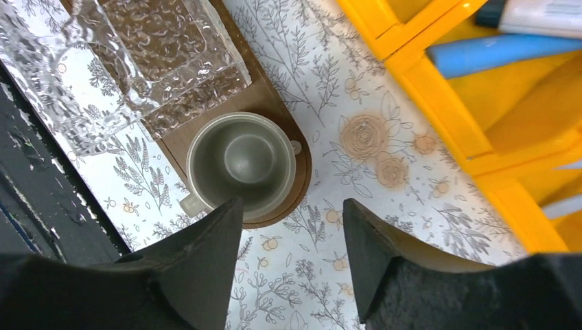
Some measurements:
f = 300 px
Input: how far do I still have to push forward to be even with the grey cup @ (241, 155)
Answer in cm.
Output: 7.4cm more.
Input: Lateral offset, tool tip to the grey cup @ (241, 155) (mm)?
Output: Roughly 40mm left for the grey cup @ (241, 155).
